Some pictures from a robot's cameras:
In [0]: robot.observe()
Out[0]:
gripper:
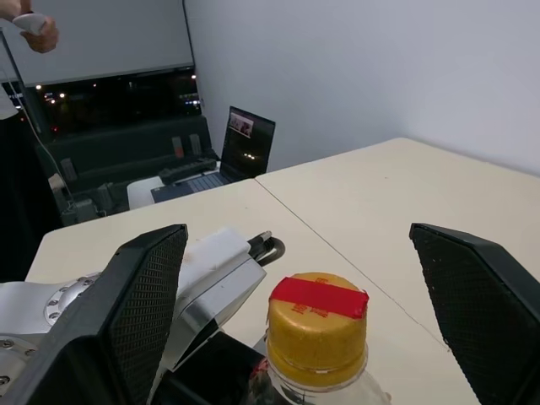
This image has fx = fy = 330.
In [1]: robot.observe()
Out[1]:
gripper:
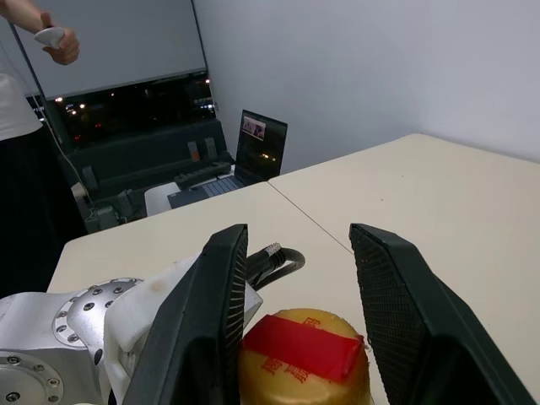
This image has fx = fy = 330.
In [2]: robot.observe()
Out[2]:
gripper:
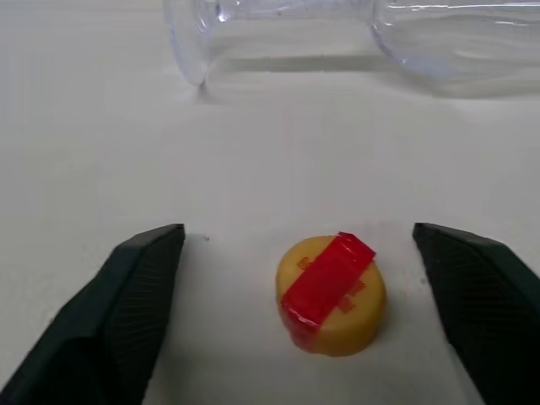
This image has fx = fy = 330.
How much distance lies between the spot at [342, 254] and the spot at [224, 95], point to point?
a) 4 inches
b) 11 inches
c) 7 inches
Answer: a) 4 inches
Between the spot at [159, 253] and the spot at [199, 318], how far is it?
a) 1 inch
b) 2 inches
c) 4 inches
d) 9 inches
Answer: a) 1 inch
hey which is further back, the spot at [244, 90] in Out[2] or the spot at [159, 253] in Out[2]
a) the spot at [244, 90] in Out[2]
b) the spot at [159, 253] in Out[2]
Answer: a) the spot at [244, 90] in Out[2]
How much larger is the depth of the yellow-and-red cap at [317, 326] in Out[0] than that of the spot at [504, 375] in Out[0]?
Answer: 1 inch
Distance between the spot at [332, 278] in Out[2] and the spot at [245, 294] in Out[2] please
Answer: 1 inch
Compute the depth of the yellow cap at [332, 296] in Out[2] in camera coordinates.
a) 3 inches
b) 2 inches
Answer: a) 3 inches
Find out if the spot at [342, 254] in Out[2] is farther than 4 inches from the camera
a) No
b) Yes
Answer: a) No
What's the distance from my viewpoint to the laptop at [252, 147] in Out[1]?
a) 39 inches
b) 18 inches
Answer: a) 39 inches
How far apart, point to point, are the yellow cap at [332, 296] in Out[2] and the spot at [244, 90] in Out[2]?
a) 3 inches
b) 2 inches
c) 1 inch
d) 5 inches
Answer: d) 5 inches
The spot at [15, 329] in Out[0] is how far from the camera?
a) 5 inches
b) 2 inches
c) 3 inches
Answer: a) 5 inches
